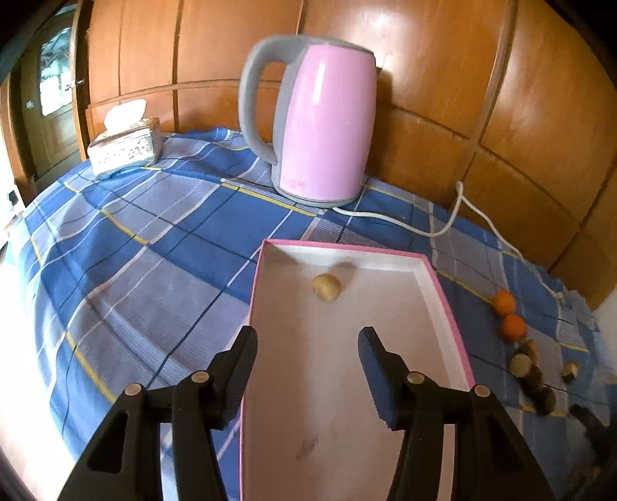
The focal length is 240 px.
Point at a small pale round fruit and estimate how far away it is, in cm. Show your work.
Pixel: (326, 286)
Edges: (316, 276), (337, 297)
Span in pixels = √((337 − 316)² + (297 − 276)²) = 30 px
True span ≈ 2.9 cm
Distance = focal length × true span / span in pixels = 240 × 2.9 / 30 = 23.2 cm
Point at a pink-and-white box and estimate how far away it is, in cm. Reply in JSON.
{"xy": [316, 439], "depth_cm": 14.2}
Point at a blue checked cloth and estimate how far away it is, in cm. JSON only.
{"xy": [138, 265], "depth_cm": 23.1}
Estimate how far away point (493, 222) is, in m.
0.403
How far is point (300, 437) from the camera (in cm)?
14.2
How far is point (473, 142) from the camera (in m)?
0.330
